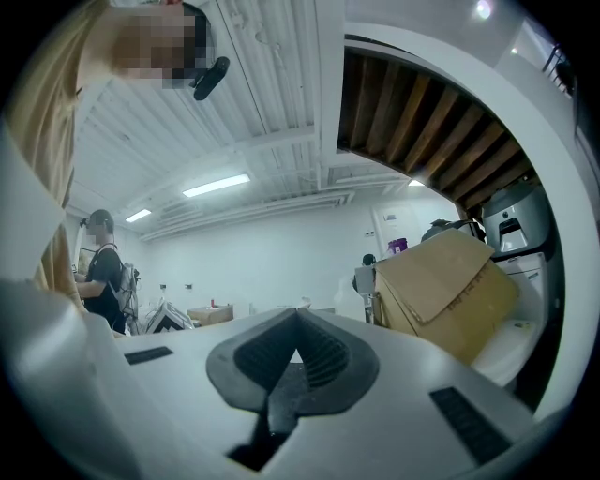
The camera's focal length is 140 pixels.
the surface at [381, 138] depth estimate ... 141.4 cm.
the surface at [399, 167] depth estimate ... 160.7 cm.
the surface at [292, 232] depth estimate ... 303.2 cm.
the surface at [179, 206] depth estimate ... 260.8 cm.
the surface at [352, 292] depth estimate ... 34.2 cm.
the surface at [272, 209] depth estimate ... 289.8 cm.
